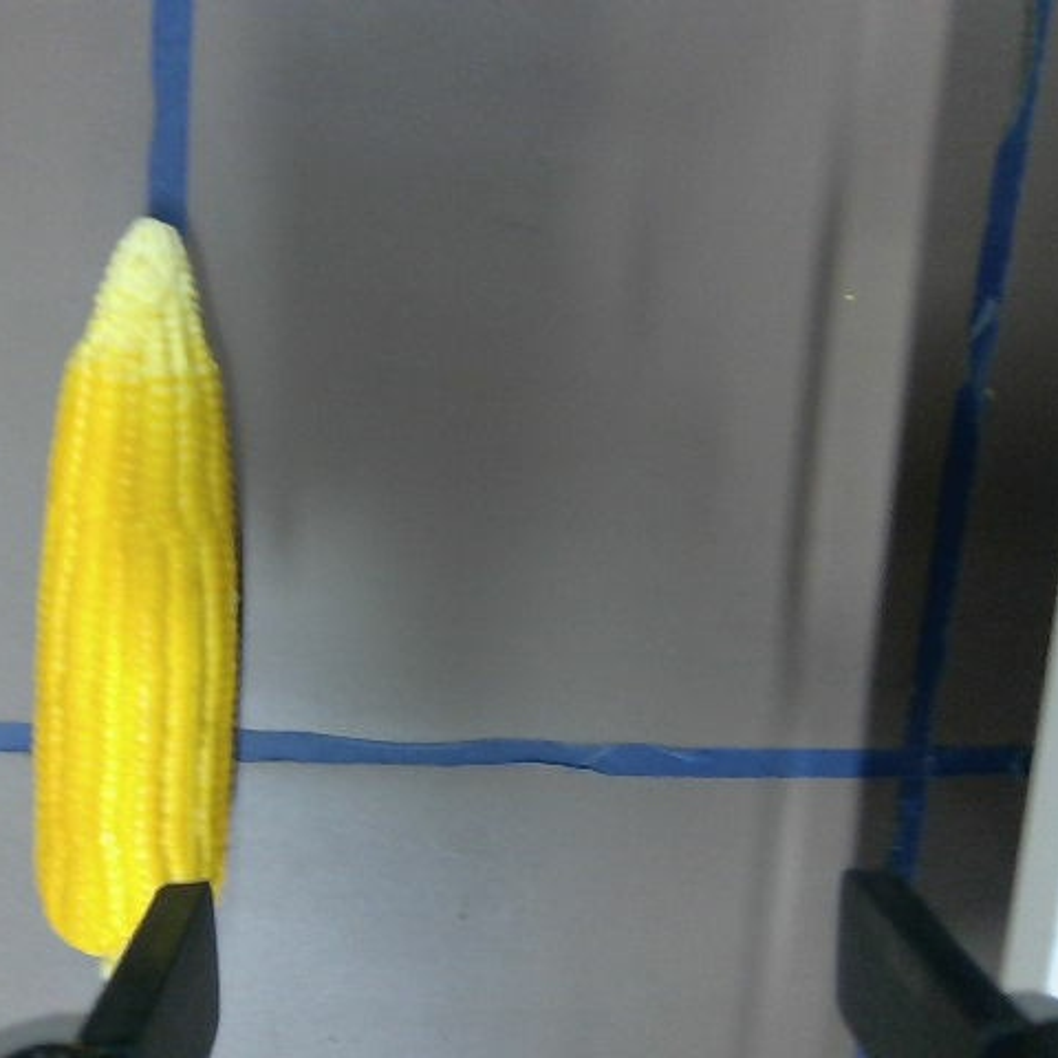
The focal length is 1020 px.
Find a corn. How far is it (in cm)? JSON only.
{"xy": [137, 596], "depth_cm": 24.2}
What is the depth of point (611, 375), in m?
0.30
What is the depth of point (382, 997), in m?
0.33
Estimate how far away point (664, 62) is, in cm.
28.2
